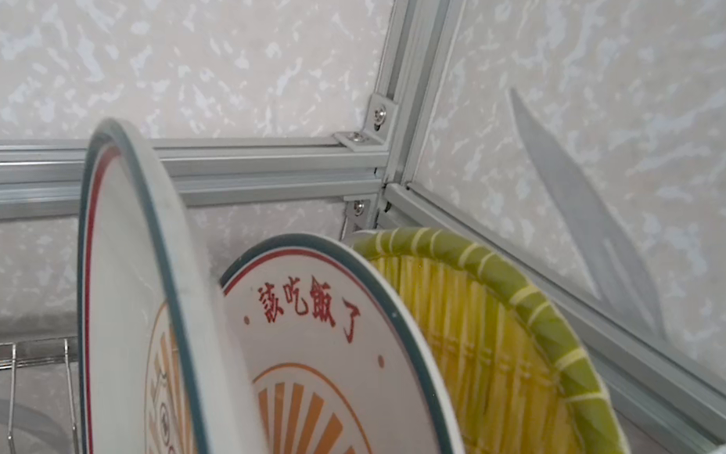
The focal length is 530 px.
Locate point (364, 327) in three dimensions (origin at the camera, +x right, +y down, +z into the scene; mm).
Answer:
(-1, 27, 144)

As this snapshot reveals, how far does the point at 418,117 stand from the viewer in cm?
39.9

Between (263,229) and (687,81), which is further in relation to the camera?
(263,229)

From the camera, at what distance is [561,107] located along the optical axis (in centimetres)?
33.1

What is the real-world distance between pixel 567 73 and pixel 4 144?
0.310m

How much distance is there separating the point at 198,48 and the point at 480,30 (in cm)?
17.7

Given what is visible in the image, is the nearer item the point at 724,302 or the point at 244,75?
the point at 724,302

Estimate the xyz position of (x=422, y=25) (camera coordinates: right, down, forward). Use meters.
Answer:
(0.033, -0.116, 0.371)

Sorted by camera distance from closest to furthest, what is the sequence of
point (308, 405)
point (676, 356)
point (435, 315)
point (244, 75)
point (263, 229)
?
point (308, 405), point (435, 315), point (676, 356), point (244, 75), point (263, 229)

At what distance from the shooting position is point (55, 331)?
0.337m

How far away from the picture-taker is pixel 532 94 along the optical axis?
13.59 inches

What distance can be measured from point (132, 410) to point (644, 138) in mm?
271

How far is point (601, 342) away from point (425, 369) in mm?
200

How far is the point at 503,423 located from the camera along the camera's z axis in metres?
0.159

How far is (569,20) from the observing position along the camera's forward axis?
1.070 ft

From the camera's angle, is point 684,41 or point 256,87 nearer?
point 684,41

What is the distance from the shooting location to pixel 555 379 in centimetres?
14.4

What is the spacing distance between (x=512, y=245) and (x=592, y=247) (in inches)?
1.99

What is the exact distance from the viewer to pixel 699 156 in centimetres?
27.9

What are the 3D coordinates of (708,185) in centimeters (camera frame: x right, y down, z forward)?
(15.5, -1.4, 27.6)

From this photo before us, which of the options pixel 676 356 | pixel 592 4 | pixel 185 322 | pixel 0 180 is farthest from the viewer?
pixel 592 4

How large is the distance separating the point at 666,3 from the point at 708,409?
0.175 metres

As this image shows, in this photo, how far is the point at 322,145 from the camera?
38.5 cm
